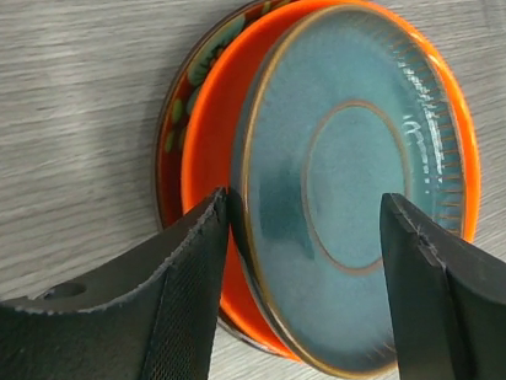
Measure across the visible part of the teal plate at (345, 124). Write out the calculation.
Real size ~ 13.4 cm
Edges: (348, 5), (348, 376)
Size in the image = 376 - 5 = 371 px
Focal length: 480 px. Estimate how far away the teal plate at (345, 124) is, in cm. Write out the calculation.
Depth = focal length * real size / size in the image = 480 * 13.4 / 371 = 17.3 cm
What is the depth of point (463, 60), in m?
0.283
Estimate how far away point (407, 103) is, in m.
0.211
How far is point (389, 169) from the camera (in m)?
0.205
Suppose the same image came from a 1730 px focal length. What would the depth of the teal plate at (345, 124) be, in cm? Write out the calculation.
Depth = focal length * real size / size in the image = 1730 * 13.4 / 371 = 62.5 cm
